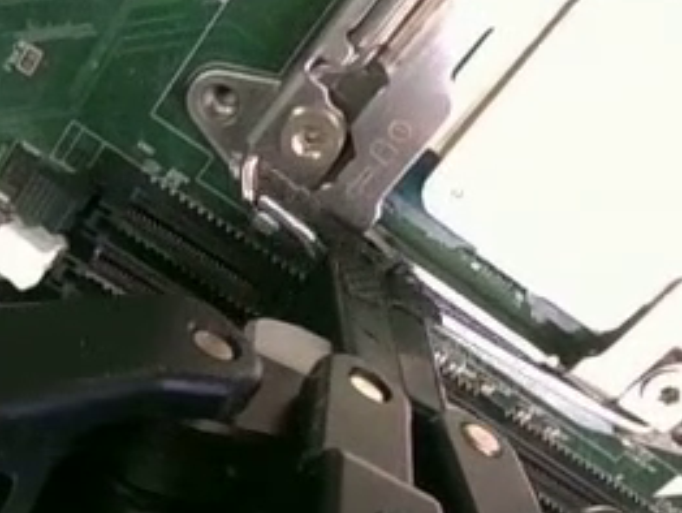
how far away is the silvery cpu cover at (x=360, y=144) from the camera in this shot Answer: approx. 14.4 cm
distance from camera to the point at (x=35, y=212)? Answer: approx. 13.8 cm
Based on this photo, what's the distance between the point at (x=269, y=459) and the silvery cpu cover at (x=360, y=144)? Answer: approx. 5.1 cm
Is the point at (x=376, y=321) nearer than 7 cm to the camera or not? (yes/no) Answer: no
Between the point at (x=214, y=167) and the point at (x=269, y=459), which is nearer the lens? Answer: the point at (x=269, y=459)
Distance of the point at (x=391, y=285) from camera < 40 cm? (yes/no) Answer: yes
